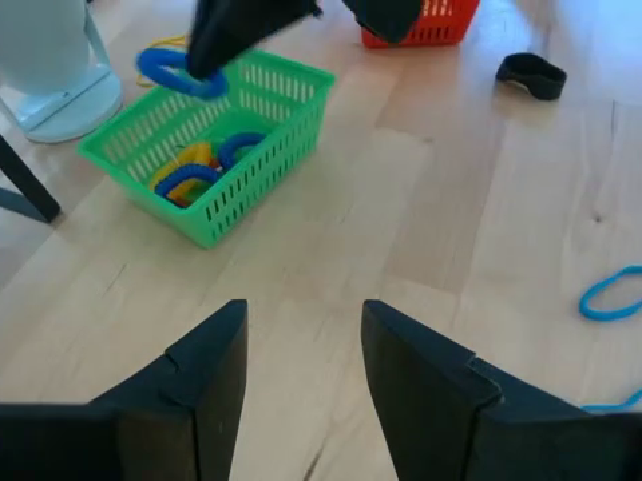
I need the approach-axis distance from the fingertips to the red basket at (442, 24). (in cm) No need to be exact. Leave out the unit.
33

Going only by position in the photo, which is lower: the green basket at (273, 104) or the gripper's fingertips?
the gripper's fingertips

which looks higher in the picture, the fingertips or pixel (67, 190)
pixel (67, 190)

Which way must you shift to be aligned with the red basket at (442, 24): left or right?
right

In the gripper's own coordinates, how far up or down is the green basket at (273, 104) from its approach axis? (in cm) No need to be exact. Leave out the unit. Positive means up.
4

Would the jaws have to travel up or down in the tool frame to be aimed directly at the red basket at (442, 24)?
up

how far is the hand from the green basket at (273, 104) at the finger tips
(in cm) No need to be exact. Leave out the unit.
27

